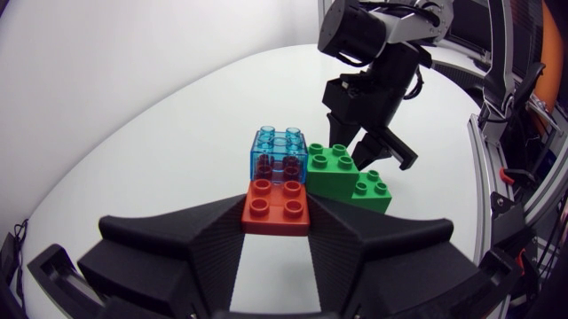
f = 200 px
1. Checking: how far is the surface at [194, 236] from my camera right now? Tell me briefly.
Roughly 4.2 centimeters.
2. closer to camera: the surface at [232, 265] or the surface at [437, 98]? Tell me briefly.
The surface at [232, 265] is closest.
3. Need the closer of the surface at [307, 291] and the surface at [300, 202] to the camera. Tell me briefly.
The surface at [300, 202] is the nearer one.
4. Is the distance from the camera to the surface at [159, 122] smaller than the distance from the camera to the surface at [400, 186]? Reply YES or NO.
NO
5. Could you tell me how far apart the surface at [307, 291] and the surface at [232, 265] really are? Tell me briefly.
They're about 15.9 centimeters apart.
